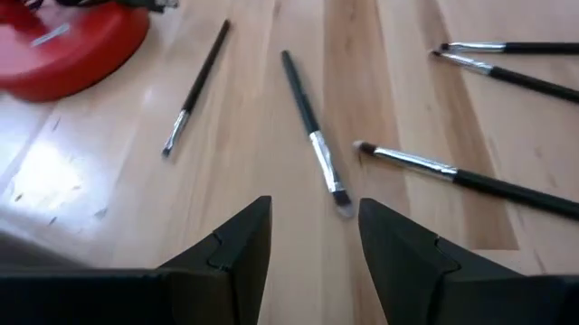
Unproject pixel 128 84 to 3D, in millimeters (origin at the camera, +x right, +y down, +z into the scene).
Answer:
(-134, -66, 238)

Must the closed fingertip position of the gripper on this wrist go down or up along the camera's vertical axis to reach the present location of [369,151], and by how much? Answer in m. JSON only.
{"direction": "up", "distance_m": 0.027}

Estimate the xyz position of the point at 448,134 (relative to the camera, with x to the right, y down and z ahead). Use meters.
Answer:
(0.088, -0.017, 0.163)

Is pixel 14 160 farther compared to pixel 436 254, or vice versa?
pixel 14 160

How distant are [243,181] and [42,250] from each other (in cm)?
12.5

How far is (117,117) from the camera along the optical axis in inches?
8.62

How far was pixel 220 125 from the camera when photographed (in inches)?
7.74

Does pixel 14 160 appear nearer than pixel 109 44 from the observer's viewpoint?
Yes

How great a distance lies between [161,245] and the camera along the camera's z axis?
0.16 metres

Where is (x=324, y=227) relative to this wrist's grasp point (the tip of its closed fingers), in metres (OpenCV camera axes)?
(0.007, 0.012, 0.040)

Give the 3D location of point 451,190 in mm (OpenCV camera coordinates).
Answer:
(81, 13, 147)

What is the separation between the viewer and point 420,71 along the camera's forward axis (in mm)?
190

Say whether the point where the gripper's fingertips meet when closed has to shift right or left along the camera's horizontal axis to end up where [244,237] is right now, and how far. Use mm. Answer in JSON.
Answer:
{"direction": "left", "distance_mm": 22}

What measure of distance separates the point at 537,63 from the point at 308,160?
0.15 m

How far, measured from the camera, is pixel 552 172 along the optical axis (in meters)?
0.14

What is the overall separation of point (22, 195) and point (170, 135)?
107 mm

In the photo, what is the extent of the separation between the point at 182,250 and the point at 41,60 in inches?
7.98

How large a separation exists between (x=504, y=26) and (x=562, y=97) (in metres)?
0.07

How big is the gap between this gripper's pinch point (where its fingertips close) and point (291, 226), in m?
0.05

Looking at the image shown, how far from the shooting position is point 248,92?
20.8 centimetres

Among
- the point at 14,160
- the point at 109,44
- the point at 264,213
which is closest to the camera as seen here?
the point at 264,213

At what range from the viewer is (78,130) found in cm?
21.9

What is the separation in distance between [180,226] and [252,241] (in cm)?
10.4

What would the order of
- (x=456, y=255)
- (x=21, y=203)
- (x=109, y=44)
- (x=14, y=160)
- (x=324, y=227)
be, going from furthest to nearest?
(x=109, y=44)
(x=14, y=160)
(x=21, y=203)
(x=324, y=227)
(x=456, y=255)

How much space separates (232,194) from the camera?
0.552 ft

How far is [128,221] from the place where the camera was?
0.559 feet

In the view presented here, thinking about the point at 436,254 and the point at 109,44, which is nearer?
the point at 436,254
